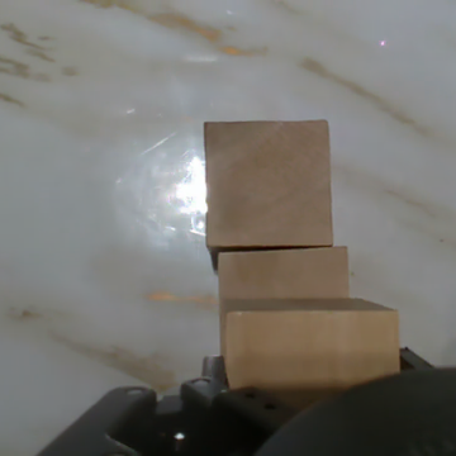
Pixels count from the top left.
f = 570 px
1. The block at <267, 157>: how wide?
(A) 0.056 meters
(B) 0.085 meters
(A)
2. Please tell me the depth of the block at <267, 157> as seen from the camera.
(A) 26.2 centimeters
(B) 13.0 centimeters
(A)
